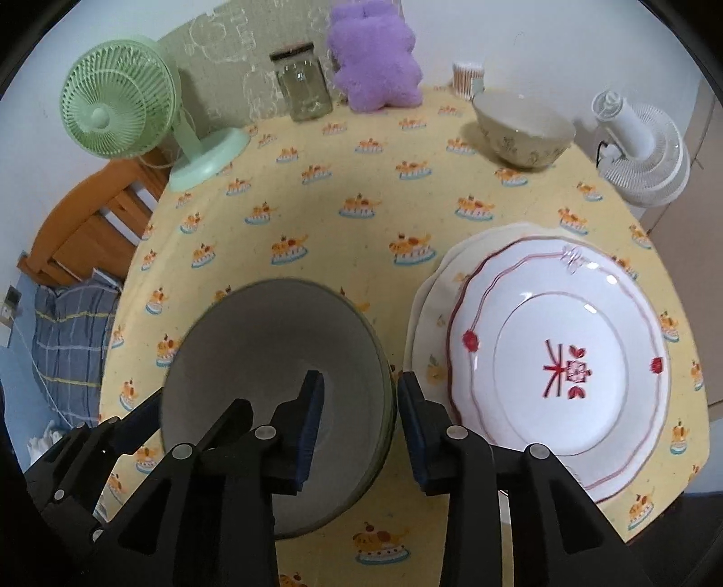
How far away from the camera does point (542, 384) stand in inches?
5.68

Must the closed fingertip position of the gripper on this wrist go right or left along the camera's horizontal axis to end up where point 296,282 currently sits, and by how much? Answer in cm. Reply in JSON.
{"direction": "left", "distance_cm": 3.3}

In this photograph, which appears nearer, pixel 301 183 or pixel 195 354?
pixel 195 354

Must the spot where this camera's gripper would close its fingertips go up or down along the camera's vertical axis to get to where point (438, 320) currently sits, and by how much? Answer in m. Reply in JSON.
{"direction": "up", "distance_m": 0.030}

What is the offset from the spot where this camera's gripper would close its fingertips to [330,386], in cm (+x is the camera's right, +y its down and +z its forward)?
(-1.6, 0.3, 0.9)

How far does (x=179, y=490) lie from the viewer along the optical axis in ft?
0.158

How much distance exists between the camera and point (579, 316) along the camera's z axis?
155 millimetres

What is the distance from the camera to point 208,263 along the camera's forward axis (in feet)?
0.900

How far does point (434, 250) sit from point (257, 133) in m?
0.405

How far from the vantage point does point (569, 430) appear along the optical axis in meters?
0.129

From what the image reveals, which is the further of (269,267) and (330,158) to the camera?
(330,158)

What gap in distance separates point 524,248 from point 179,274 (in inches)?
13.58

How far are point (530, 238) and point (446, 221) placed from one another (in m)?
0.091

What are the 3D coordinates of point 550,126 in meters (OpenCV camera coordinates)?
(0.234, -0.224, 0.225)

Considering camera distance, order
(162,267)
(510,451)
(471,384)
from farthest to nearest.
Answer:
(162,267) → (471,384) → (510,451)

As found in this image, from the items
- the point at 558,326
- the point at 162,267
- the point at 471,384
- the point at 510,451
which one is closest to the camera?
the point at 510,451

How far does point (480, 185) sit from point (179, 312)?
35.0 cm

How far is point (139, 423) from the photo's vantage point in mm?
109

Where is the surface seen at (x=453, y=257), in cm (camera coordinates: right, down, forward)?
(6.5, -3.6, 18.3)

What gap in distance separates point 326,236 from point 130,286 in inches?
11.55

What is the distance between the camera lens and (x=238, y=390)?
145 mm

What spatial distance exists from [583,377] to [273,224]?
1.025ft

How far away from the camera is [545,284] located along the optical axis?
0.164 meters

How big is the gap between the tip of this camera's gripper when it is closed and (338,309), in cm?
3.8

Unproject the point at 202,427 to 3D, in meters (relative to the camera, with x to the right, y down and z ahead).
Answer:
(-0.087, 0.065, 0.126)

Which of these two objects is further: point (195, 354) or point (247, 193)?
point (247, 193)

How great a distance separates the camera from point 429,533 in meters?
0.137
